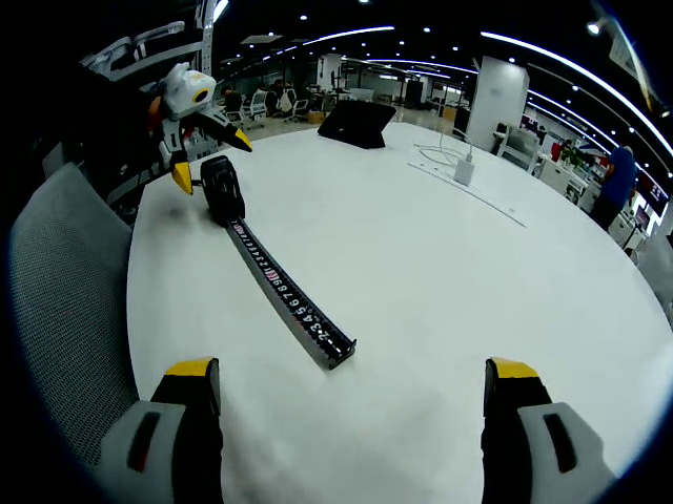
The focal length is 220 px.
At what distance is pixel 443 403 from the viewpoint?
131 millimetres

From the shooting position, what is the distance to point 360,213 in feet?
0.99

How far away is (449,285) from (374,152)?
42.4 cm

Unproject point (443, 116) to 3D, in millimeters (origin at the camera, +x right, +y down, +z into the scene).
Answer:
(2680, -3857, 4702)

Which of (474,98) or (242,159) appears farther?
(474,98)

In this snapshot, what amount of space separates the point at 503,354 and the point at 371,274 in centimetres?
15.7

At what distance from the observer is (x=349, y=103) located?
0.56 metres

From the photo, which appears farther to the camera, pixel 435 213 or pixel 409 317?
pixel 435 213

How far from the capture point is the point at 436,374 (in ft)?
0.49

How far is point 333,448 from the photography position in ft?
0.36

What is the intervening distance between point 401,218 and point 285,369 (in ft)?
0.79

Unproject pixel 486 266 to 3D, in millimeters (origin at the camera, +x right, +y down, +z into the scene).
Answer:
(179, 10, 240)

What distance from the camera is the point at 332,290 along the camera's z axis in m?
0.21

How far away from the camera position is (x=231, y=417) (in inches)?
4.56

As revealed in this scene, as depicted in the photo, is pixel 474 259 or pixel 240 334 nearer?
pixel 240 334

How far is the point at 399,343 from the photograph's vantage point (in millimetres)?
170

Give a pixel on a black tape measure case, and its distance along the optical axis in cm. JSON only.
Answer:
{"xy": [222, 186], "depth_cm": 24.5}

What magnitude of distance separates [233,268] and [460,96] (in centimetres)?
644.5
